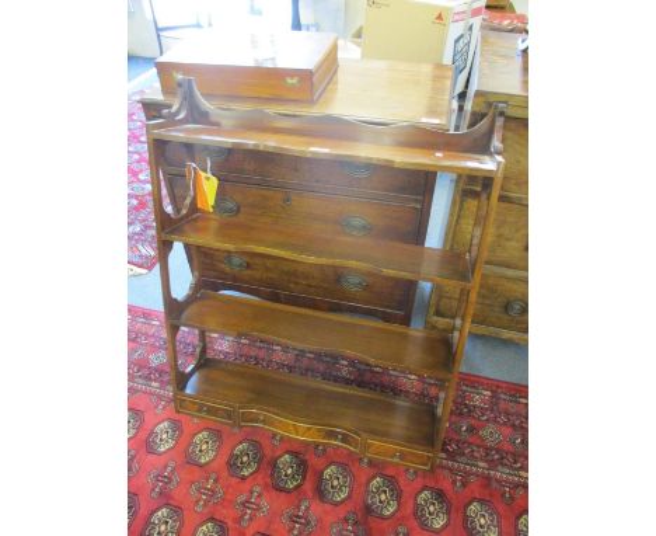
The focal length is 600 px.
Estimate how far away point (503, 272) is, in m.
1.752
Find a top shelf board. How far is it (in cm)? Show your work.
Position in the image: (331, 148)
Endpoints: (154, 131), (496, 167)
Span in pixels = sqrt((496 - 154)**2 + (167 - 131)**2) = 344 px
Physical span ~ 71.7 cm
Depth = focal length * physical span / span in pixels = 600 * 71.7 / 344 = 125.1 cm
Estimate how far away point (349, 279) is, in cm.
163.9
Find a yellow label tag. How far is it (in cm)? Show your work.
Position in the image: (205, 188)
Endpoints: (196, 166), (209, 211)
Span in pixels = sqrt((209 - 196)**2 + (211 - 166)**2) = 47 px
Physical span ~ 10.8 cm
Depth = focal length * physical span / span in pixels = 600 * 10.8 / 47 = 137.9 cm
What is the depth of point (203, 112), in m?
1.386
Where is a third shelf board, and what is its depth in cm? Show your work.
Position in the image: (325, 250)
Endpoints: (166, 230), (468, 270)
Span in pixels = sqrt((468 - 166)**2 + (270 - 230)**2) = 305 px
Physical span ~ 70.2 cm
Depth = focal length * physical span / span in pixels = 600 * 70.2 / 305 = 138.1 cm
